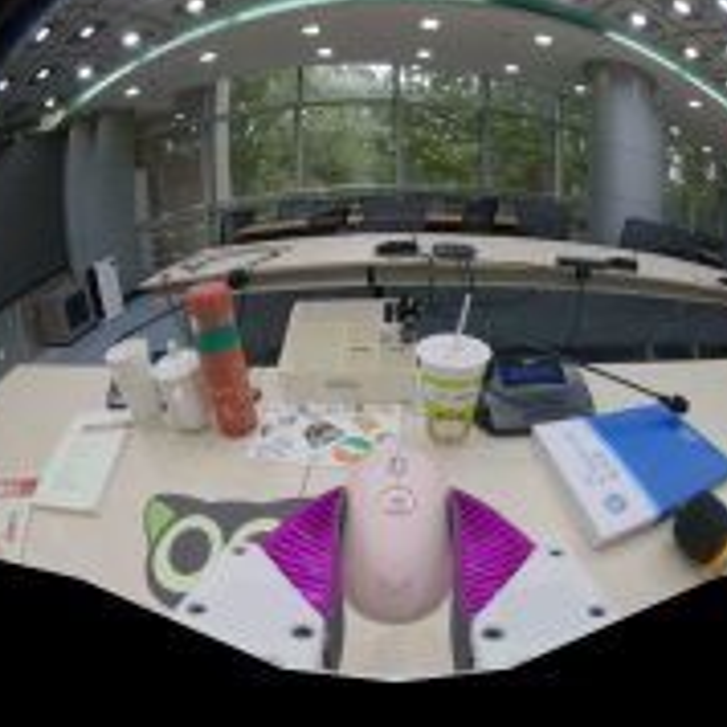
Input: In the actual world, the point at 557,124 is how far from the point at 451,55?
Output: Roughly 196.6 centimeters
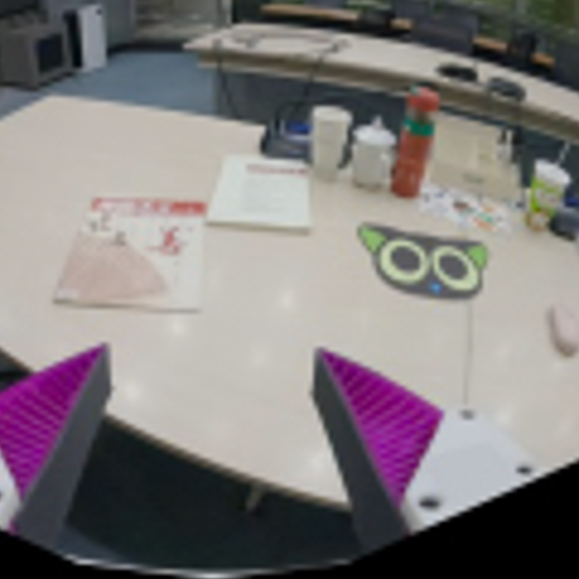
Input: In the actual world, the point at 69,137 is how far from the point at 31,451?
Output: Roughly 106.5 centimeters
